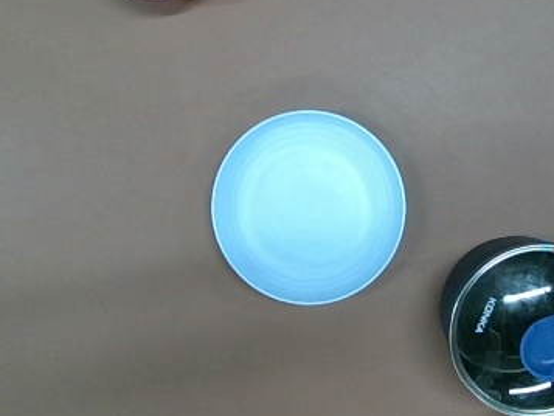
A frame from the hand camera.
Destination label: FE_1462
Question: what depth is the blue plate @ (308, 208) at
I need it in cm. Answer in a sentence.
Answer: Its depth is about 63.6 centimeters.

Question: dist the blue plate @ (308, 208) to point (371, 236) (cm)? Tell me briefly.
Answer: roughly 7.3 centimeters

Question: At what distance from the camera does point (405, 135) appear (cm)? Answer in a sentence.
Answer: Point (405, 135) sits about 62.4 centimeters away.

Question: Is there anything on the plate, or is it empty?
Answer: The plate is empty.

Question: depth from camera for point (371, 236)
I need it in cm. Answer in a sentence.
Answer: Point (371, 236) sits about 62.8 centimeters away.

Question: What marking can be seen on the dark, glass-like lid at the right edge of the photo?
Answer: The word KONKA is printed on it in white letters.

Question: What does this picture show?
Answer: A round light blue plate lies on a plain brownish surface, with part of a dark pot with a see-through lid and blue knob at the lower right.

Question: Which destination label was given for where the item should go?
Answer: FE_1462

